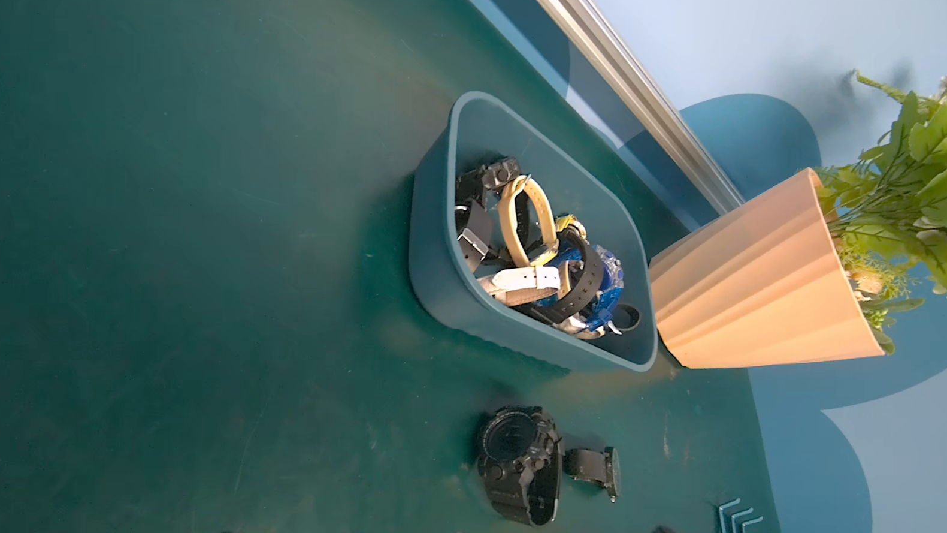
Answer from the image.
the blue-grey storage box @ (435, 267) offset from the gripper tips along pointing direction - 6.6 in
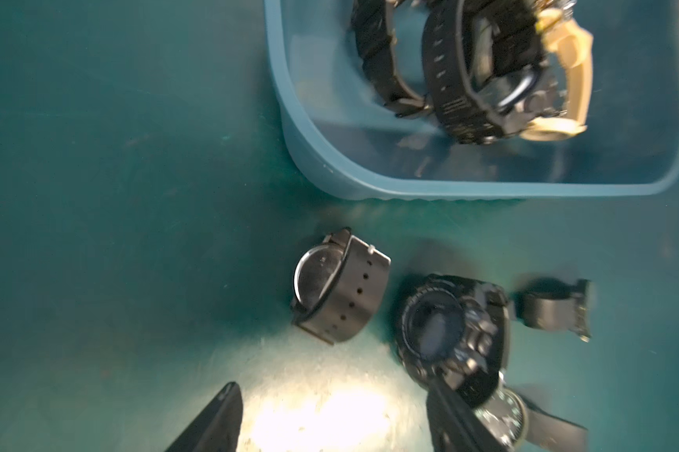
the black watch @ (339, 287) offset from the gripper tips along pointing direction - 0.9 in
